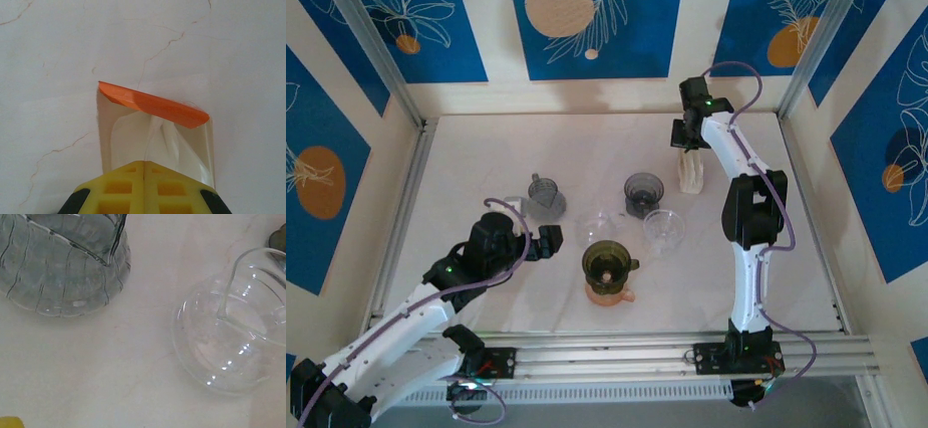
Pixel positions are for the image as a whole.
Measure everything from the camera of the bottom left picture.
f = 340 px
Q1. Say which is more distant from the camera: the point at (188, 307) or the point at (84, 252). Answer in a sentence.
A1. My answer is the point at (188, 307).

Q2. how far away is the point at (40, 382) from the camera in this shot
Measure in cm. Tell me briefly.
A2. Approximately 25.8 cm.

Q3. Judging from the image, how far is the point at (141, 418) from the point at (188, 307) in cm? Tell me briefly.
A3. approx 10.8 cm

